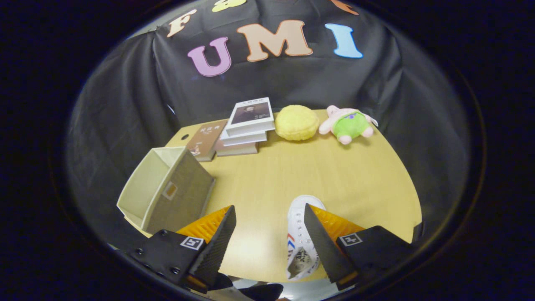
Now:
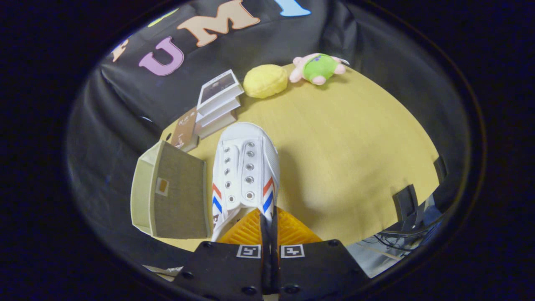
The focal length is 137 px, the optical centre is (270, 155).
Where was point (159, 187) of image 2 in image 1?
[167, 191]
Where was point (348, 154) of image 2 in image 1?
[344, 213]
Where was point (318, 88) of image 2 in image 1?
[341, 146]
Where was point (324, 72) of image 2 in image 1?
[353, 131]
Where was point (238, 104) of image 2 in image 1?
[264, 139]
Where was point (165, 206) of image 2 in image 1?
[165, 209]
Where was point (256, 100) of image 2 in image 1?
[281, 140]
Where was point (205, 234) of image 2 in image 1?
hidden
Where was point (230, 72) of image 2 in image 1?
[267, 100]
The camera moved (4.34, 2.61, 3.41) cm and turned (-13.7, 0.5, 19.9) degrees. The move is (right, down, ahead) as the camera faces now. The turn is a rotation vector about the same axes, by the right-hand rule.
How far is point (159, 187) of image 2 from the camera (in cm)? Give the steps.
In image 1: (167, 191)
Lens distortion: too large to triangulate
Estimated depth ≈ 20.9 cm
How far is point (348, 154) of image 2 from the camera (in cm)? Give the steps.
In image 1: (344, 213)
Lens distortion: too large to triangulate
Estimated depth ≈ 26.7 cm
